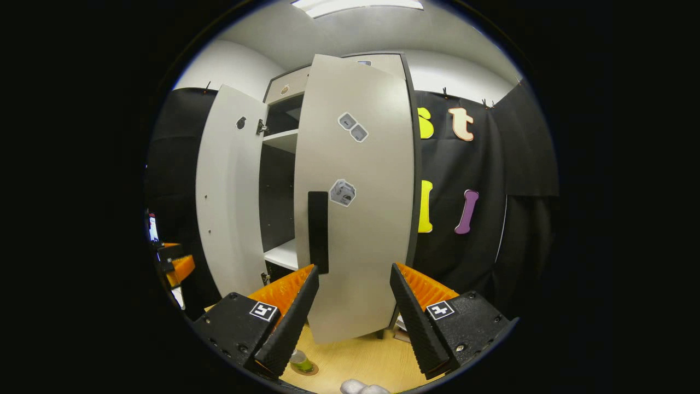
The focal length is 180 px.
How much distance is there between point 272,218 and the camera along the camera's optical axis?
62.6 cm

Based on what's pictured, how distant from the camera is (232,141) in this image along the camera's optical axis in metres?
0.406

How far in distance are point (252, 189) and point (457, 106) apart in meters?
1.222

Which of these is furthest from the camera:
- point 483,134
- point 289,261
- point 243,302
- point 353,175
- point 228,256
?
point 483,134

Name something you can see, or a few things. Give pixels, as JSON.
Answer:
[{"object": "brown coaster", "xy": [313, 371]}]

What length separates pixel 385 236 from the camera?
342 millimetres

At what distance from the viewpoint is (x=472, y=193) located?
2.630 feet

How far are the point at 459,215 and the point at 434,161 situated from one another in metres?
0.356

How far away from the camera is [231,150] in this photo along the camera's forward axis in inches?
16.15

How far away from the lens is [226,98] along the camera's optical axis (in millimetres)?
331

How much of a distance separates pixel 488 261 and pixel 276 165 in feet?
4.306

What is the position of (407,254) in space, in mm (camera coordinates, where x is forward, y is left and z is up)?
(366, -130, -139)

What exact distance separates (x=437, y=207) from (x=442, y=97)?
80.1 centimetres

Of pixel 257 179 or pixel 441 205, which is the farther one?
pixel 441 205

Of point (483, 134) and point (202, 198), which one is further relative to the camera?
point (483, 134)

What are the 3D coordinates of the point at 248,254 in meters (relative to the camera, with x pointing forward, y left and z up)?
(0.492, 0.352, -0.207)

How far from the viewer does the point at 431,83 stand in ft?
2.676

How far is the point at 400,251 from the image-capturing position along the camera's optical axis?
359 mm
